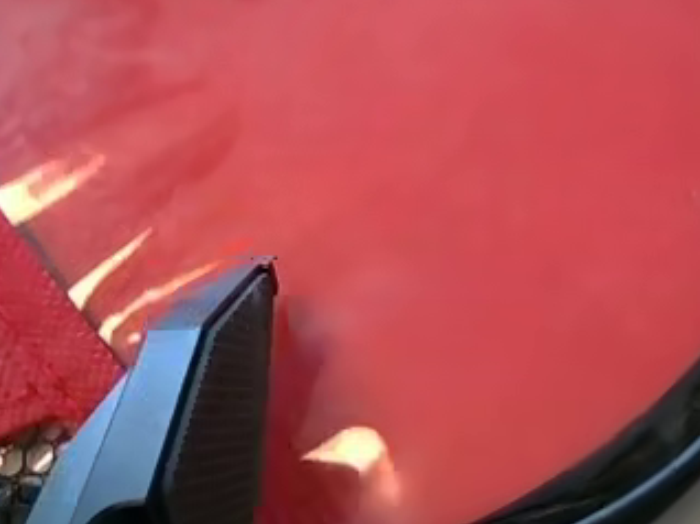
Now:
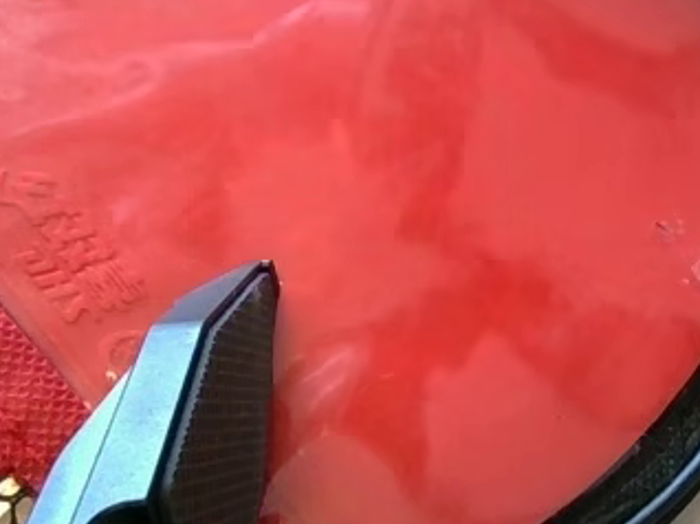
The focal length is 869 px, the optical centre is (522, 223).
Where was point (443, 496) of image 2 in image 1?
[437, 461]
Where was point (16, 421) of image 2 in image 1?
[59, 376]
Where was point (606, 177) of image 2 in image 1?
[626, 150]
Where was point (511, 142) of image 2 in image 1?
[528, 117]
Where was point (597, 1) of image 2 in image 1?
out of view
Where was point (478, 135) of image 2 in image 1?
[495, 112]
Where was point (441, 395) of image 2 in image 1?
[441, 364]
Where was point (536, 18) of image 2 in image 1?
out of view
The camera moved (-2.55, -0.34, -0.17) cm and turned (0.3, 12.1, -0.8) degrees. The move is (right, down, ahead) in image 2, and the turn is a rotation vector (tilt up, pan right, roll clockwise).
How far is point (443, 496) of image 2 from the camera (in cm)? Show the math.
In image 1: (437, 461)
Lens distortion: small
Without the rotation = (437, 461) rotated by (-0.3, -12.1, 0.8) degrees = (241, 474)
Parallax in x = 241 - 443 = -202 px
Pixels from centre = 241 - 522 = -281 px
Depth = (focal length * move right - pixels from centre * move ahead) / parallax = (869 * (-2.55) - (-281) * (-0.17)) / (-202) = (-2215.95 - 47.77) / (-202) = -2263.72 / (-202) = 11.2 cm
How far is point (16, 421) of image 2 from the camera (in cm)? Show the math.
In image 1: (59, 376)
Lens distortion: small
Without the rotation = (59, 376) rotated by (-0.3, -12.1, 0.8) degrees = (-214, 396)
Parallax in x = -214 - 16 = -230 px
Pixels from centre = -214 - 522 = -736 px
Depth = (focal length * move right - pixels from centre * move ahead) / parallax = (869 * (-2.55) - (-736) * (-0.17)) / (-230) = (-2215.95 - 125.12) / (-230) = -2341.07 / (-230) = 10.2 cm
